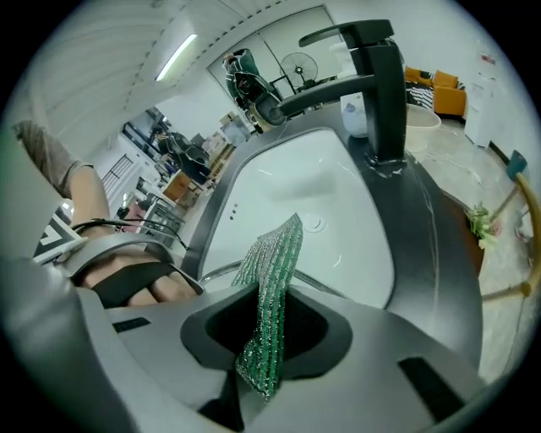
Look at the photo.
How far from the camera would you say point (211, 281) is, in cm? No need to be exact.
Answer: 19 centimetres
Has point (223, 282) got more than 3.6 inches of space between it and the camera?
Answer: yes
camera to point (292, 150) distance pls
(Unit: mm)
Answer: 332 millimetres
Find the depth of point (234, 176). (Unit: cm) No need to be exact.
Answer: 39 centimetres
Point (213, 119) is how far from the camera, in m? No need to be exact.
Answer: 3.18 metres
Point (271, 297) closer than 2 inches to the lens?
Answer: no
